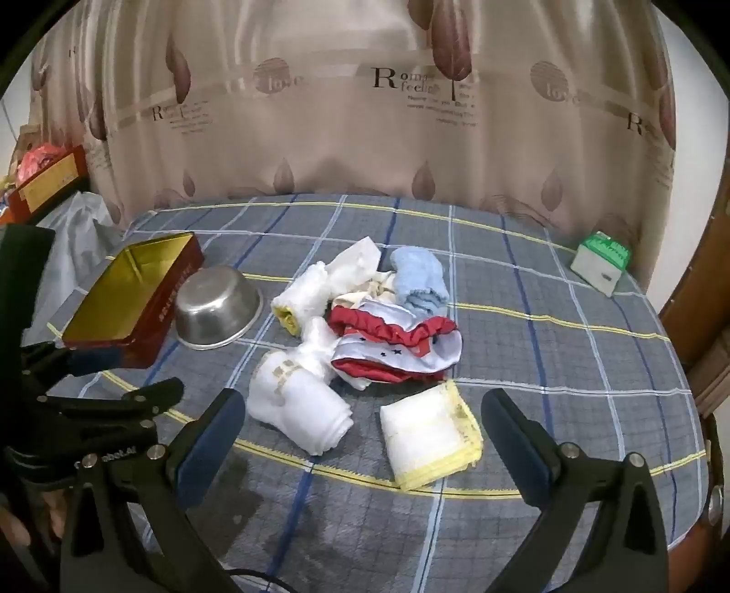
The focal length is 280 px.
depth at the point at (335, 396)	193 millimeters
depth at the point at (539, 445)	66 millimeters
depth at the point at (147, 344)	250 millimeters
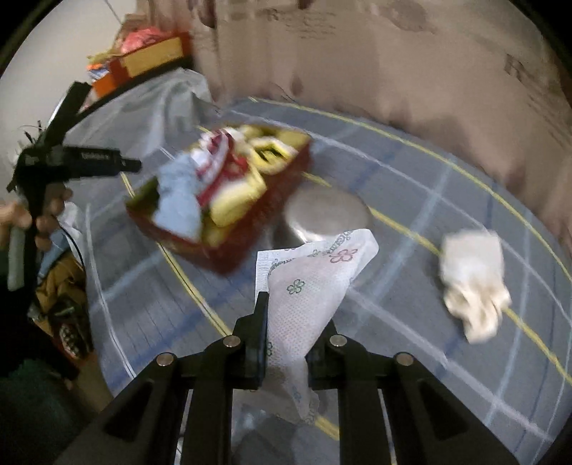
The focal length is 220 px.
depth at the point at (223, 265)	207 millimeters
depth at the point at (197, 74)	669 millimeters
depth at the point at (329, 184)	299 millimeters
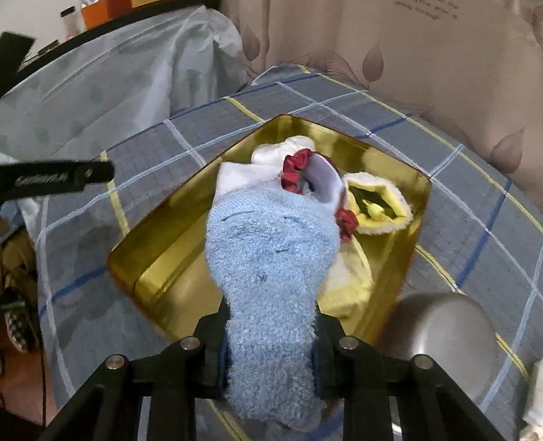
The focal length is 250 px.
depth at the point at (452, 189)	262 millimeters
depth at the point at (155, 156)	295 millimeters
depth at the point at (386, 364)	68 millimeters
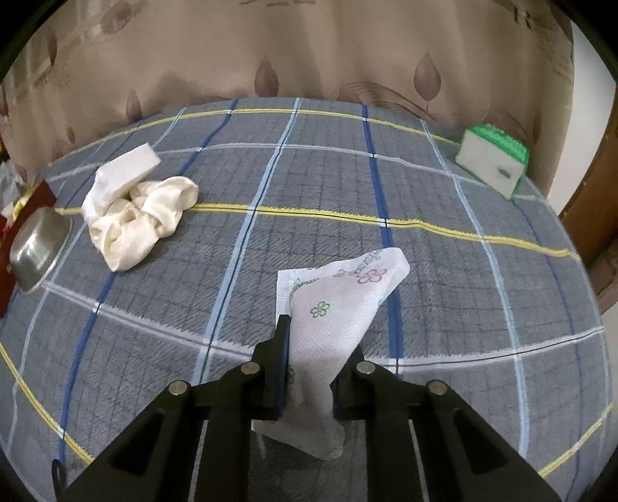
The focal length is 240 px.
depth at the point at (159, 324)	124 millimeters
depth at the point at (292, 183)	205 millimeters
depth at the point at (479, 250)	170 millimeters
